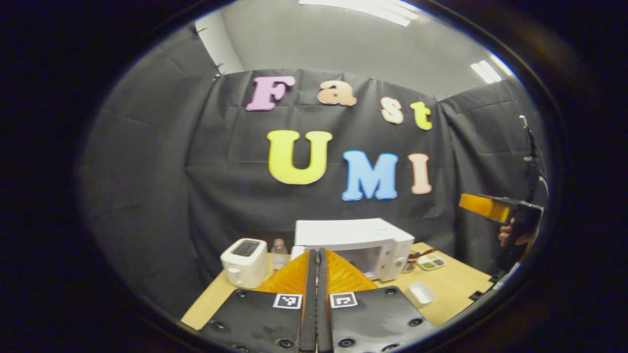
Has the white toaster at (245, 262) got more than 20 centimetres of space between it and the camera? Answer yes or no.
Yes.

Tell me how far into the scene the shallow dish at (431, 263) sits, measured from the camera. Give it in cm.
55 centimetres.

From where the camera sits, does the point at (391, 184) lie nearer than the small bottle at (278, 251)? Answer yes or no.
No.

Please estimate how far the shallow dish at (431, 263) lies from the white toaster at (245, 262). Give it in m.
0.90 metres.

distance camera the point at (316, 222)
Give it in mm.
663 millimetres.

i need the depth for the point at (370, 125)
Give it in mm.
903 millimetres.

